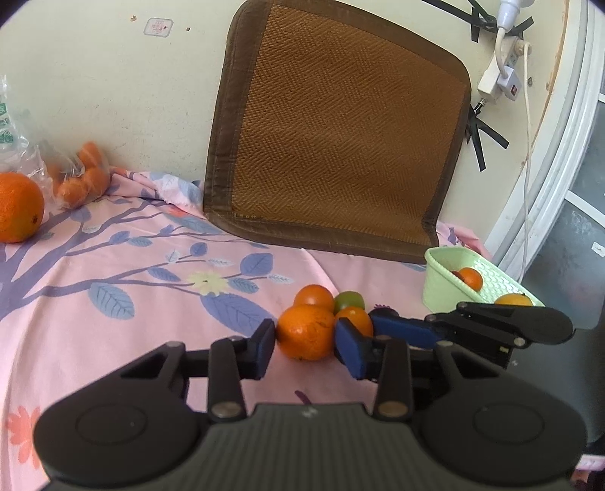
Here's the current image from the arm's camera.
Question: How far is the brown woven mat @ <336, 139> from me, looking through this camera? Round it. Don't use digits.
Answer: thirty-five centimetres

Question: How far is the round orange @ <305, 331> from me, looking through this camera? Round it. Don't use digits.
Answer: sixteen centimetres

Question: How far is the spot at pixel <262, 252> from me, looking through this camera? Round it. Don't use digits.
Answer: twenty-nine centimetres

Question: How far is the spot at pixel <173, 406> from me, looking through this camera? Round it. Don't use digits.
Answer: six centimetres

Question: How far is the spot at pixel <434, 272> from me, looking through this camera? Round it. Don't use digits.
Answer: twenty-seven centimetres

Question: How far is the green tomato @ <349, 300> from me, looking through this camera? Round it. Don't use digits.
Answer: twenty-one centimetres

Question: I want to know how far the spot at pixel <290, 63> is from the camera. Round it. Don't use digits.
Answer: twenty-eight centimetres

